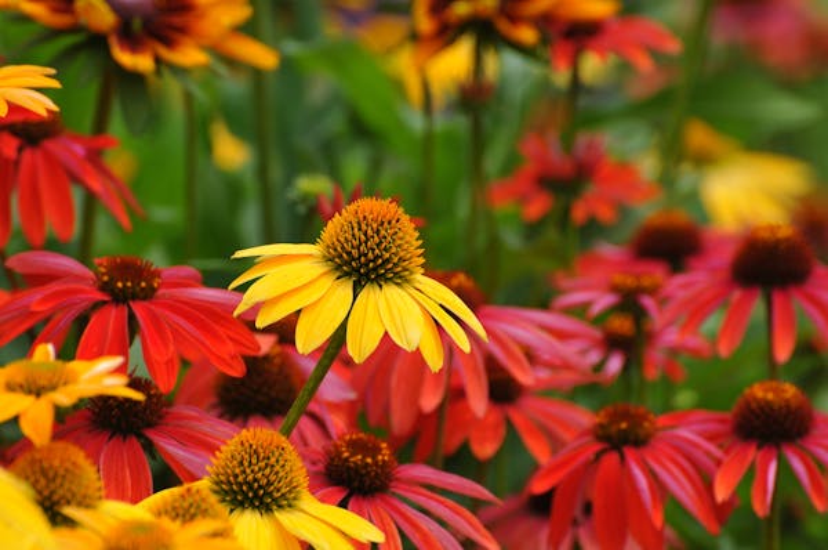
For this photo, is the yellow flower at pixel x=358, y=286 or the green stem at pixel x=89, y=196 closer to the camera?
yellow flower
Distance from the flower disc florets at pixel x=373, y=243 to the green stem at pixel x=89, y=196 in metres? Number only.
0.246
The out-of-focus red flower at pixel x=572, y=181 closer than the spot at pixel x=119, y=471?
no
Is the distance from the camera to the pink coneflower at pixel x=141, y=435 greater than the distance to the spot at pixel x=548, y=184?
no
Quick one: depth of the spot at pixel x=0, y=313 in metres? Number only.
0.716
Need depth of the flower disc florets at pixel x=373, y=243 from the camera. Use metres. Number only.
0.678
